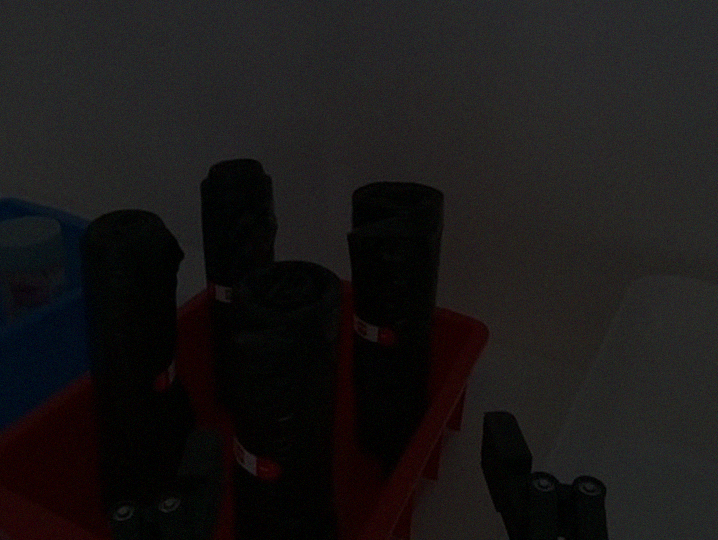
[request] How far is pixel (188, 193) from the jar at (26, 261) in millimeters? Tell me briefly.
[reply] About 192 mm apart.
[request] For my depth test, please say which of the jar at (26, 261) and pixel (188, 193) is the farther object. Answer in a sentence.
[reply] The farther one is pixel (188, 193).
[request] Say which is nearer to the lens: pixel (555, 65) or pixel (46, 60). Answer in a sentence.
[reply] Pixel (555, 65) is the nearer one.
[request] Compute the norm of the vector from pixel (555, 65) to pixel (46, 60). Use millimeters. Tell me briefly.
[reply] Somewhere around 480 mm.
